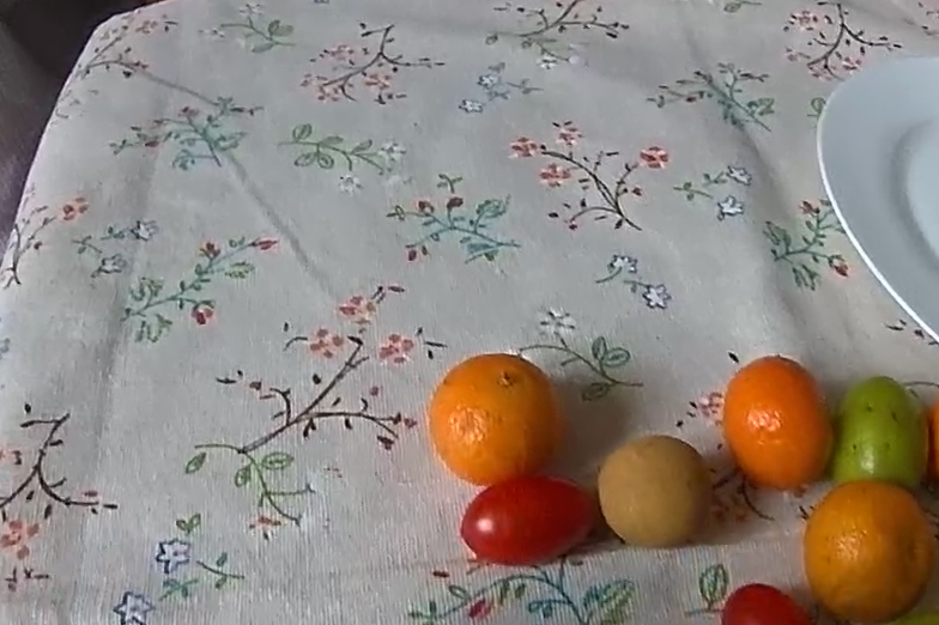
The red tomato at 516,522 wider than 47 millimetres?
no
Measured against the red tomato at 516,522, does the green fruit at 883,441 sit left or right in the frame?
right
